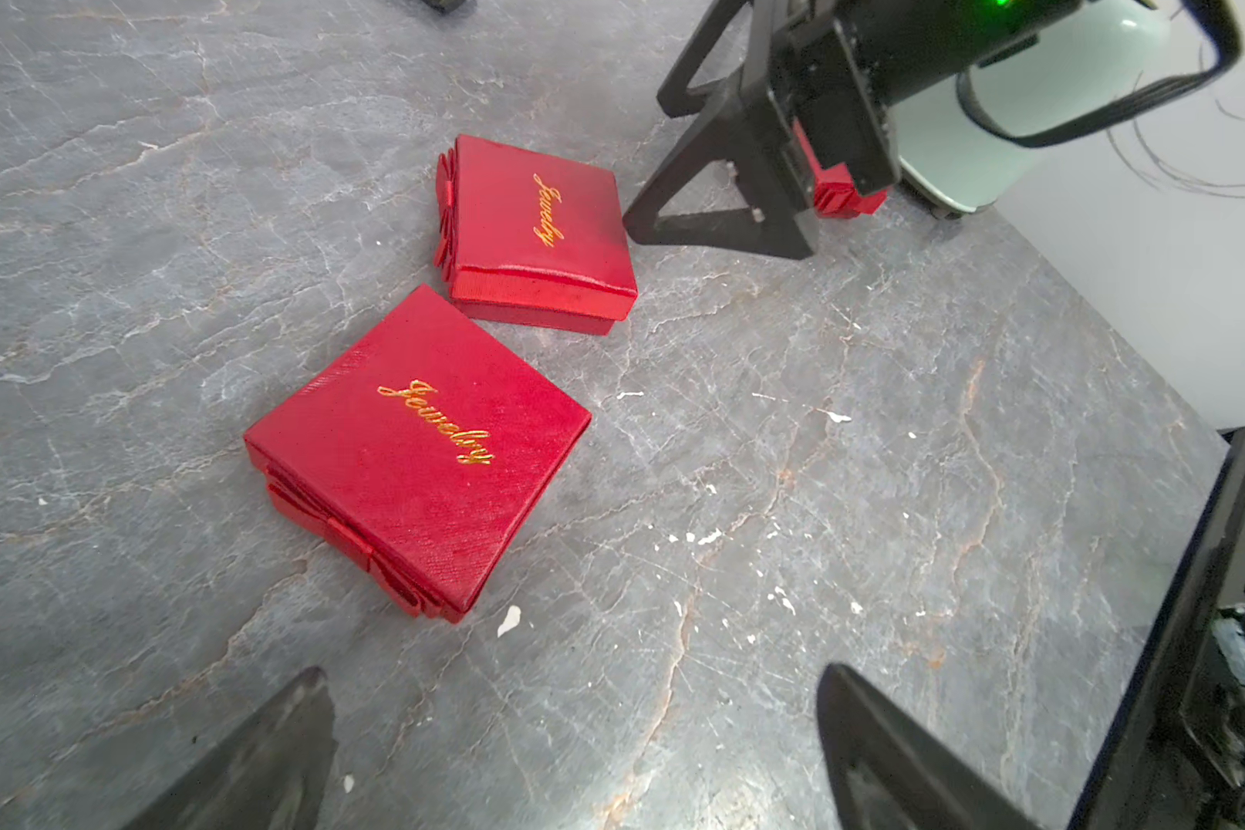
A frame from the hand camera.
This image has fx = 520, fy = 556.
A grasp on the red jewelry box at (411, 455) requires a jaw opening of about 8.2 cm.
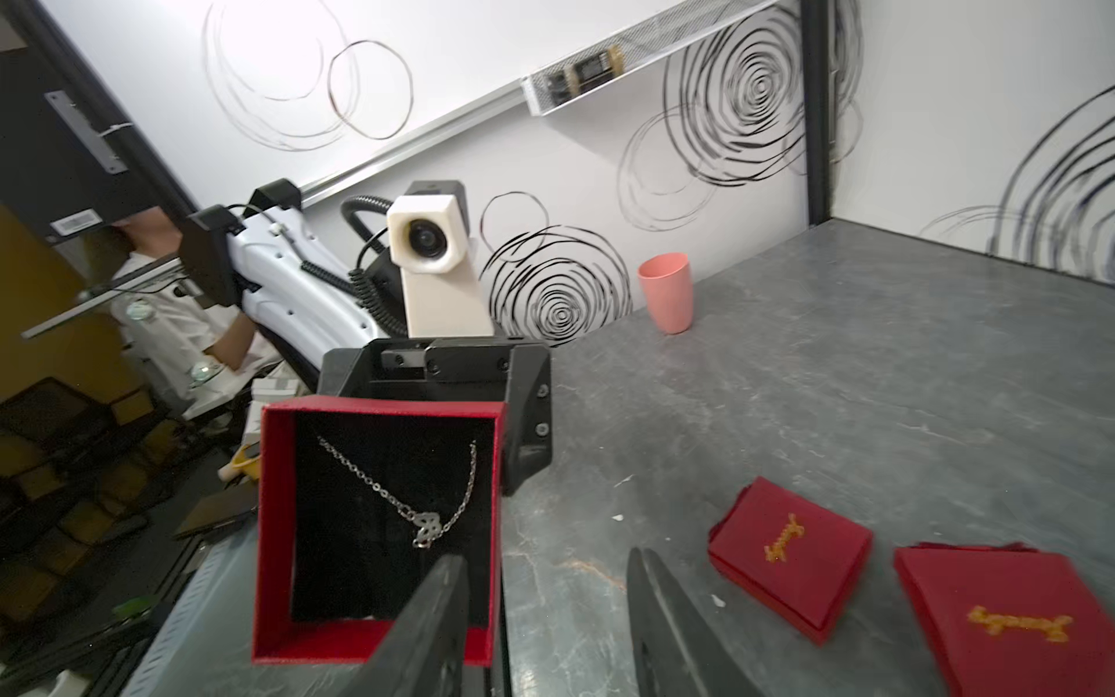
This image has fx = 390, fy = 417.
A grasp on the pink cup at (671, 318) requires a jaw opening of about 6.8 cm.
